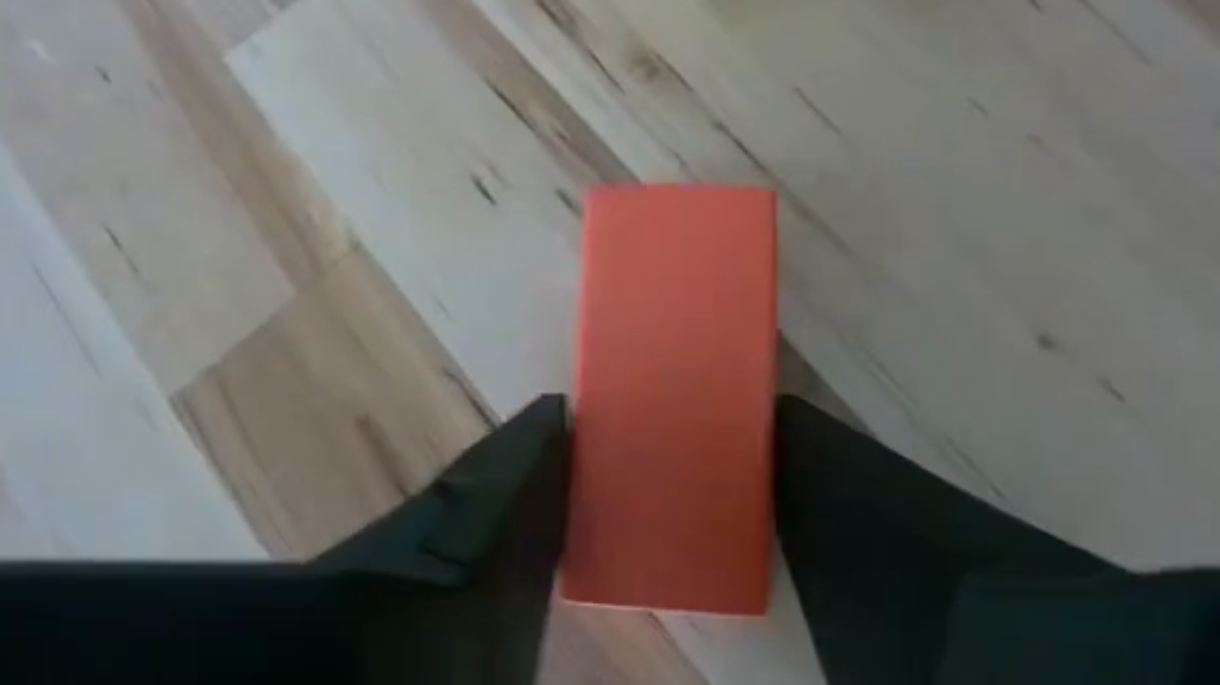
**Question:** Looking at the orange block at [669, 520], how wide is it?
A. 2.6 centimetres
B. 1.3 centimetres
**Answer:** A

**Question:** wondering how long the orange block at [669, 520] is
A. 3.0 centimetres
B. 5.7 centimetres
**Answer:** B

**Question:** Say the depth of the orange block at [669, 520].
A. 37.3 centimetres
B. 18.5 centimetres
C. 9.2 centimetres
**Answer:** C

